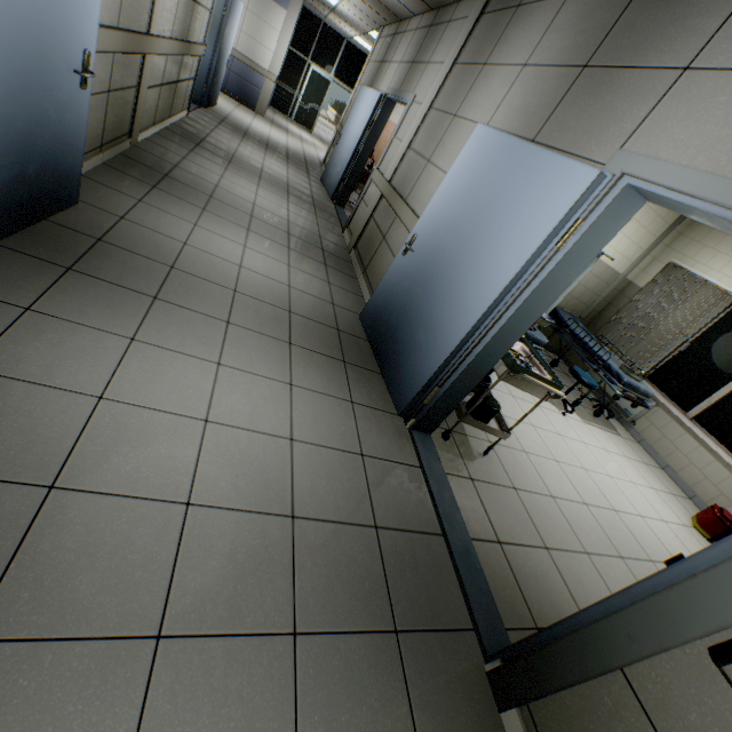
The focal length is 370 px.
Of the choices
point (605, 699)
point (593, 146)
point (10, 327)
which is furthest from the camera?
point (593, 146)

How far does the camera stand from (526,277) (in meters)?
2.28

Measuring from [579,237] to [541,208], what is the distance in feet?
1.03

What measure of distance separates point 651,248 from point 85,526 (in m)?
8.33

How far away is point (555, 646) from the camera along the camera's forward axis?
60.6 inches

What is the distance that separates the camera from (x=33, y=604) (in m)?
1.17

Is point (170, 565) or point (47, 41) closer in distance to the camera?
point (170, 565)

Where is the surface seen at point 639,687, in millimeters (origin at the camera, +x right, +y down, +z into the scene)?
(966, 1135, 1290)

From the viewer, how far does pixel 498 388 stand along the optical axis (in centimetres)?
460

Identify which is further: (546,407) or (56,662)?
(546,407)

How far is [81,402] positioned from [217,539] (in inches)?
36.5

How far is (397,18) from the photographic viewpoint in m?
7.14

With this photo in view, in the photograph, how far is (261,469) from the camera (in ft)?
6.46

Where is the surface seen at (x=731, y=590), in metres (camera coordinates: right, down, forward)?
(1.15, 0.71, 1.15)

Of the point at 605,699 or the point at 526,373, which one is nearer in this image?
the point at 605,699

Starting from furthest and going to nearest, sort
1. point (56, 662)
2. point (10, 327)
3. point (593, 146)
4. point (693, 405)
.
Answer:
1. point (693, 405)
2. point (593, 146)
3. point (10, 327)
4. point (56, 662)

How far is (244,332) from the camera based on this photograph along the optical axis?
9.15 feet

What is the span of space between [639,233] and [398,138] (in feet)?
14.6

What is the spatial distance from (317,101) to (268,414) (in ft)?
51.7

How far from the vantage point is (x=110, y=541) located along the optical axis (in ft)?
4.58

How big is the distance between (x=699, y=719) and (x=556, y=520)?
1.99 meters

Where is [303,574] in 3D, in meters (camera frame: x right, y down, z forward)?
(-0.28, 0.95, 1.67)

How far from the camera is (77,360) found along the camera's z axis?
1890mm
